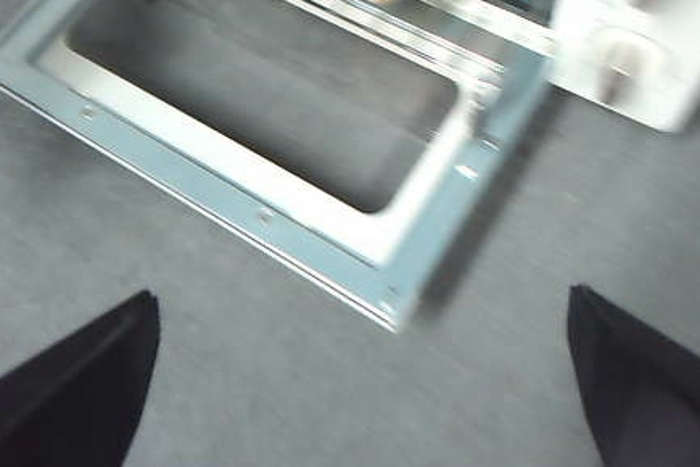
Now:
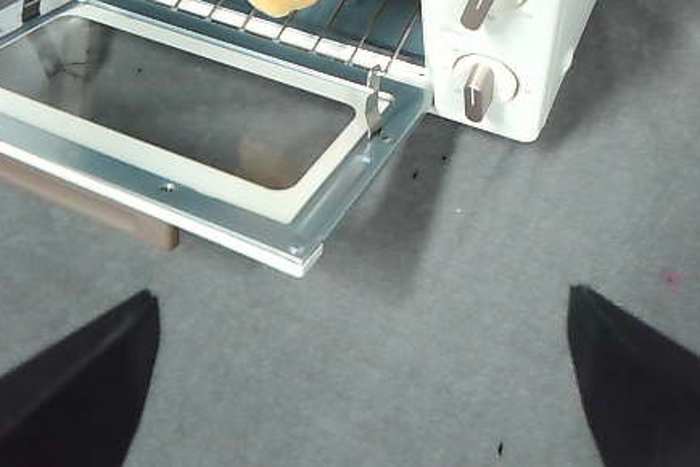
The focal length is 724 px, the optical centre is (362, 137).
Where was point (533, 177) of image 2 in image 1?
[662, 169]
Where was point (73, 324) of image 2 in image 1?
[141, 280]
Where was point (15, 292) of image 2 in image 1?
[82, 237]
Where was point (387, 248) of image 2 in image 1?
[485, 234]
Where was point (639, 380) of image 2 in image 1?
on the gripper
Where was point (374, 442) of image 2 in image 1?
[460, 450]
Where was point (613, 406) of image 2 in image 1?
on the gripper
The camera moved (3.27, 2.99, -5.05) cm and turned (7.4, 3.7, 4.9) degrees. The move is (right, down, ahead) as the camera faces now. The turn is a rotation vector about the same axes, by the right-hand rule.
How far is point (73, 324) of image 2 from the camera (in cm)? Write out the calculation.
Same point in image 1: (141, 280)
Lens distortion: small
Corrected for the turn = (141, 280) rotated by (-7.4, -3.7, -4.9) degrees = (98, 406)
Shift in y = 406 - 324 = 82 px
Pixels from centre = 406 - 137 = 269 px
Depth = (focal length * move down - pixels from centre * move ahead) / shift = (724 * 2.99 - 269 * (-5.05)) / 82 = (2164.76 - (-1358.45)) / 82 = 3523.21 / 82 = 43.0 cm
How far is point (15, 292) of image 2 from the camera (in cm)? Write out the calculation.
Same point in image 1: (82, 237)
Lens distortion: small
Corrected for the turn = (82, 237) rotated by (-7.4, -3.7, -4.9) degrees = (32, 366)
Shift in y = 366 - 292 = 74 px
Pixels from centre = 366 - 137 = 229 px
Depth = (focal length * move down - pixels from centre * move ahead) / shift = (724 * 2.99 - 229 * (-5.05)) / 74 = (2164.76 - (-1156.45)) / 74 = 3321.21 / 74 = 44.9 cm
